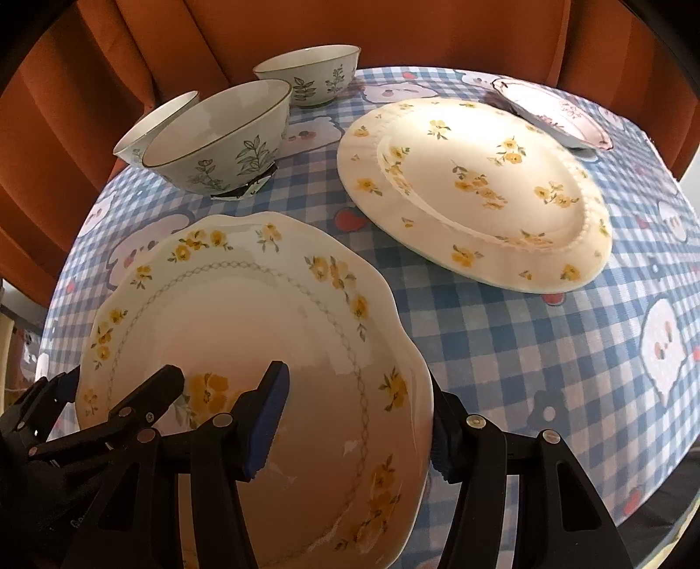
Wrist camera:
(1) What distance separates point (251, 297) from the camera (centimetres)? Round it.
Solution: About 13 cm from the camera.
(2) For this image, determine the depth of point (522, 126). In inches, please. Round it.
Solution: Looks like 7 in.
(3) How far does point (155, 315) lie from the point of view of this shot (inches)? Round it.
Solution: That's 5 in.
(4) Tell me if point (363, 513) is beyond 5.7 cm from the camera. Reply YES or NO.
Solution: YES
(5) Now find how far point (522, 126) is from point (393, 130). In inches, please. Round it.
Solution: Somewhere around 5 in.
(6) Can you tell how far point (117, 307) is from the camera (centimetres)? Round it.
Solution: 12 cm, roughly.
